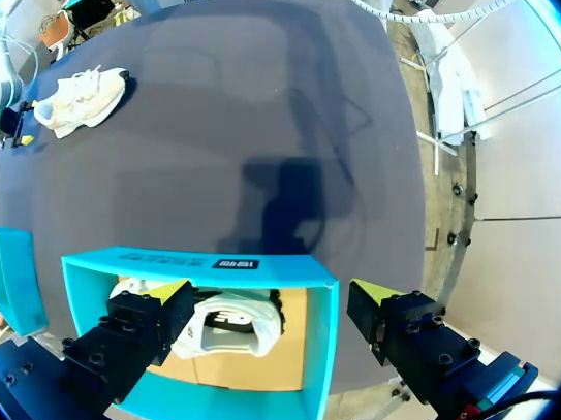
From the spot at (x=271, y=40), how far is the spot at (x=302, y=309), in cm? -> 52.0 cm
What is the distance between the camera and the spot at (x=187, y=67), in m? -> 0.345 m
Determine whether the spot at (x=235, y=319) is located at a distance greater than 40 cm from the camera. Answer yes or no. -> no
